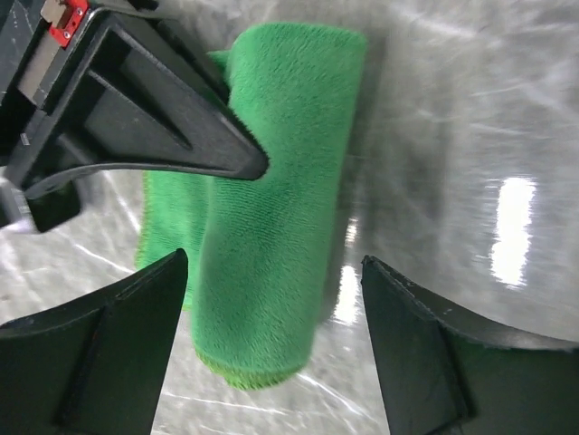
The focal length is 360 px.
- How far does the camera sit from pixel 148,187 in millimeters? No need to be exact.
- 221 mm.
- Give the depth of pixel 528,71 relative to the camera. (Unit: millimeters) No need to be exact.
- 147 mm.
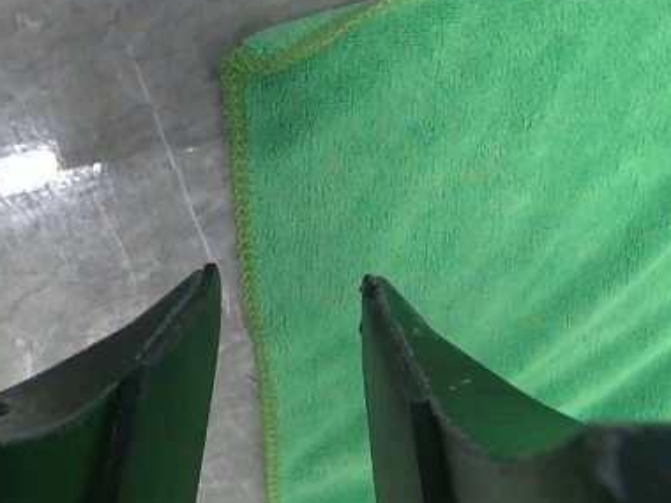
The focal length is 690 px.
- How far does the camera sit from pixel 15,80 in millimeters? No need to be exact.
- 165 mm.
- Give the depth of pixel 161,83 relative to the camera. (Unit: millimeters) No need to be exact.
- 176 mm.
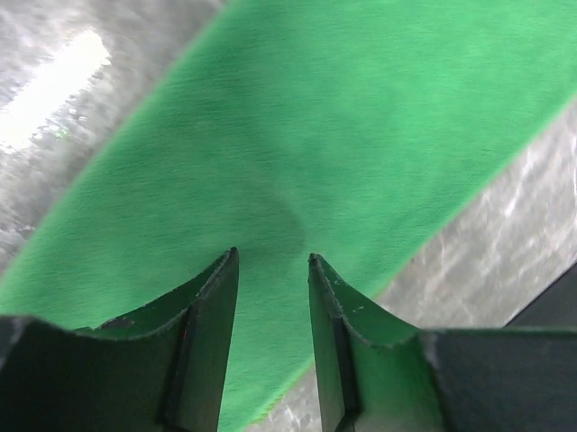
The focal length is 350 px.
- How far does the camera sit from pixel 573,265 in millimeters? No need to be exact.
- 256 mm.
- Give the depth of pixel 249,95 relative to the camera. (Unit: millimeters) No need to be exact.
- 134 mm.
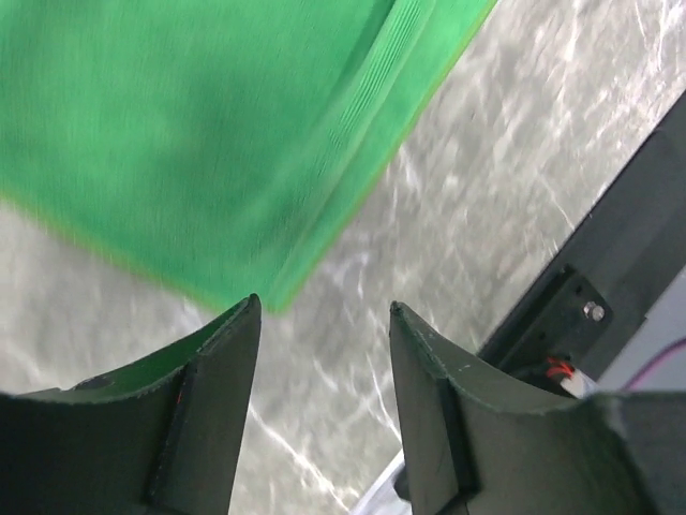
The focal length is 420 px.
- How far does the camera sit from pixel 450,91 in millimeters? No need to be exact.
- 212 mm.
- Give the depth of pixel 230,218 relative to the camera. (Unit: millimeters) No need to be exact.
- 194 mm.
